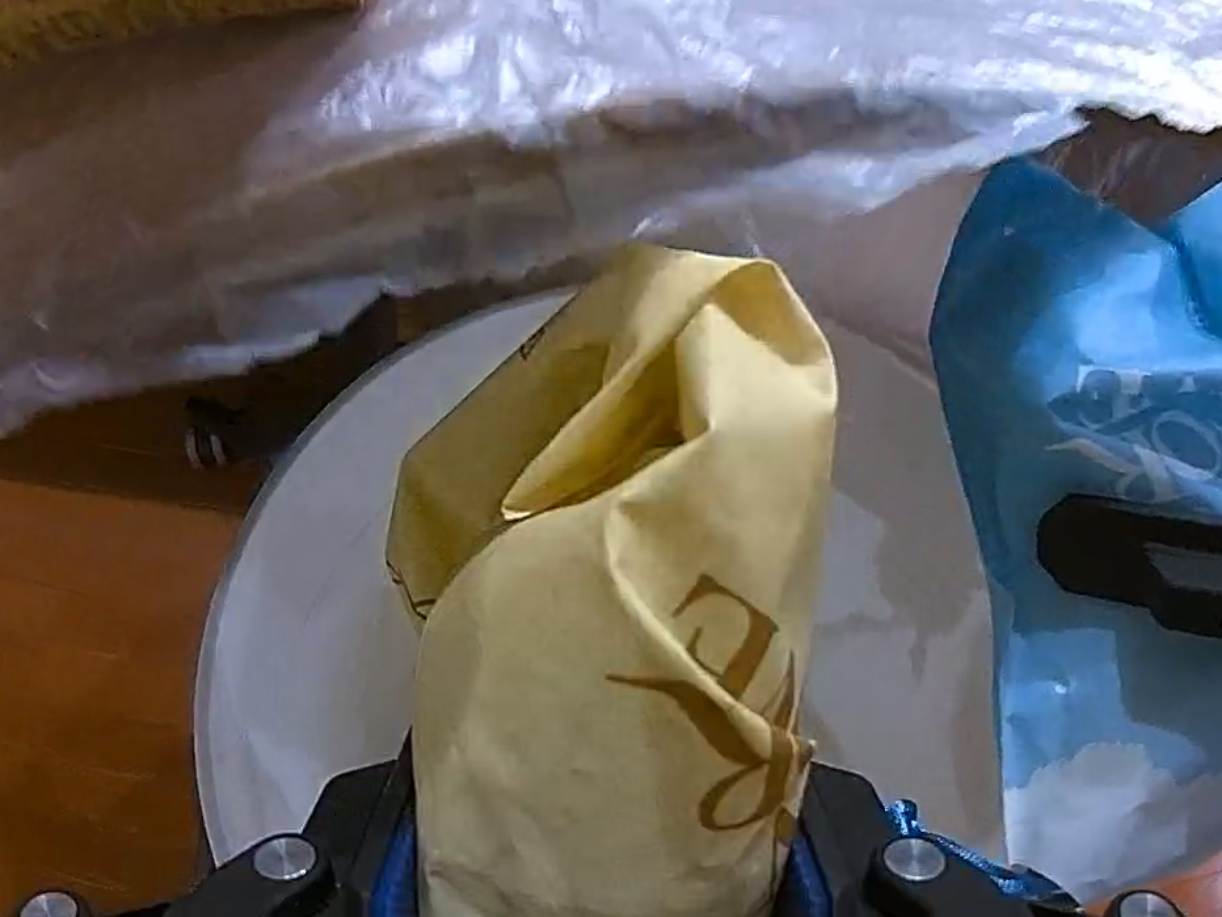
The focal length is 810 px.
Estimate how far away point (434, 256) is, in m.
0.069
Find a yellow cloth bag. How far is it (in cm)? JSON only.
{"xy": [605, 534], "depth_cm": 7.1}
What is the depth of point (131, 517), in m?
1.020
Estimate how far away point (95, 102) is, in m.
0.062
